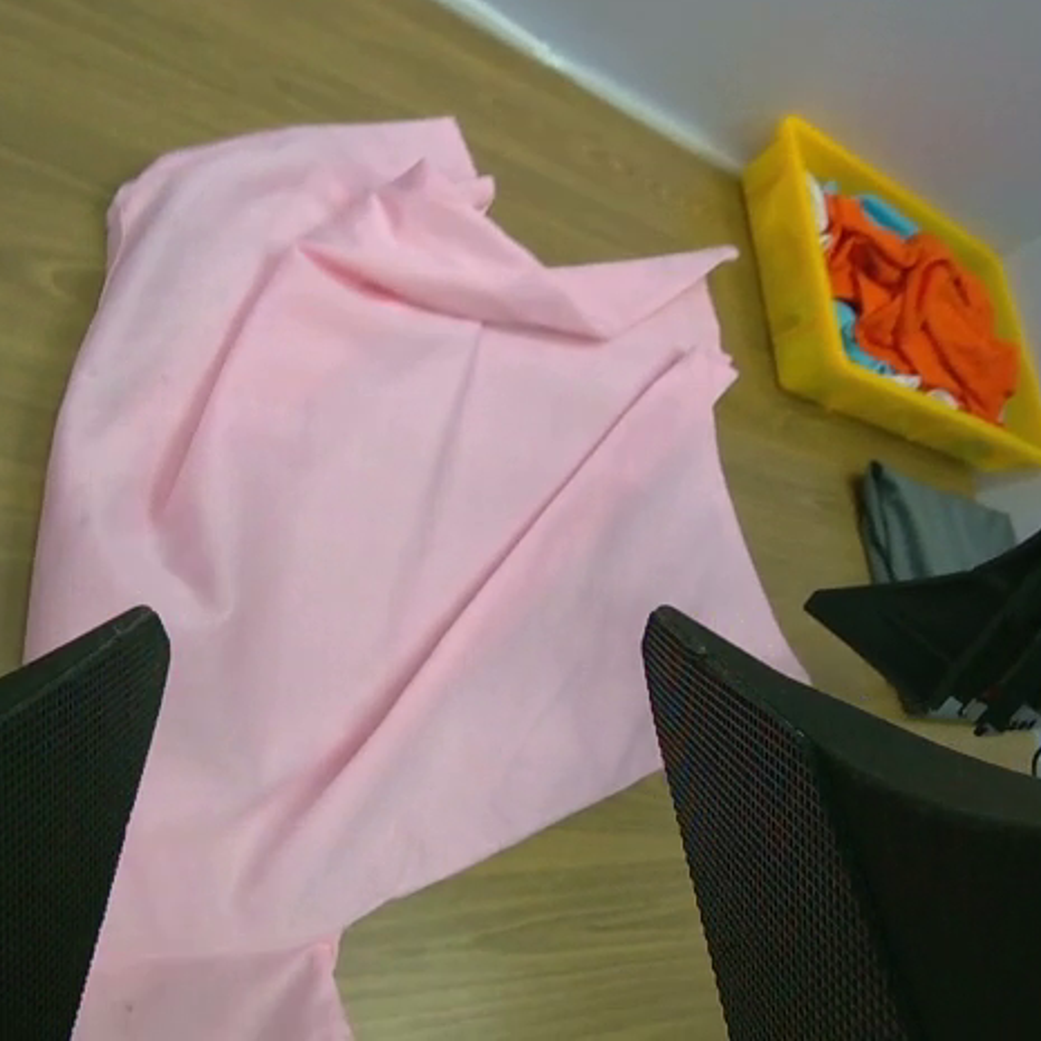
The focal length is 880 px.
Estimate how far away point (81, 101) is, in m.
0.421
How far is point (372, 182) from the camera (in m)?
0.504
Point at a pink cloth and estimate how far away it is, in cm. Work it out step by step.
Location: (397, 460)
Opposite edges: (342, 129), (443, 877)
Apparent size = √((443 − 342)² + (877 − 129)²) = 755 px
Real size ≈ 40.5 cm
Depth = focal length × real size ÷ apparent size = 880 × 40.5 ÷ 755 = 47.2 cm
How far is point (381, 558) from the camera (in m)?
0.439
